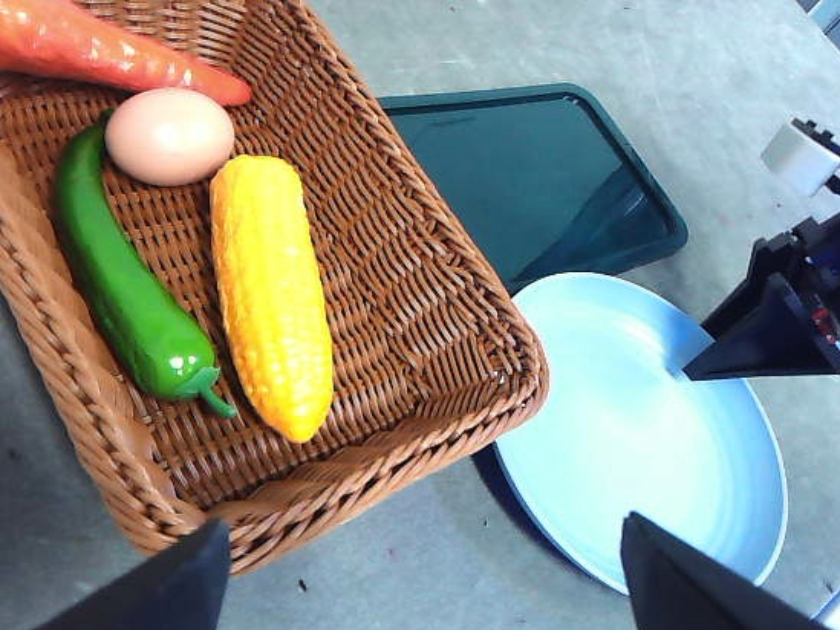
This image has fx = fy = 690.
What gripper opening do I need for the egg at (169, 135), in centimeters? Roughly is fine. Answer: 6 cm
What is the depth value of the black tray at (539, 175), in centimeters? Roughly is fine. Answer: 49 cm
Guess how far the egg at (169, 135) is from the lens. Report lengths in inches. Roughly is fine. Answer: 13 in
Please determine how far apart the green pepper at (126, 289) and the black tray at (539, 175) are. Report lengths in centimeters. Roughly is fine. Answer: 31 cm
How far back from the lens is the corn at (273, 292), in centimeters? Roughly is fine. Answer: 29 cm
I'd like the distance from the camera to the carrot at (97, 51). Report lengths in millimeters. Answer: 314 mm
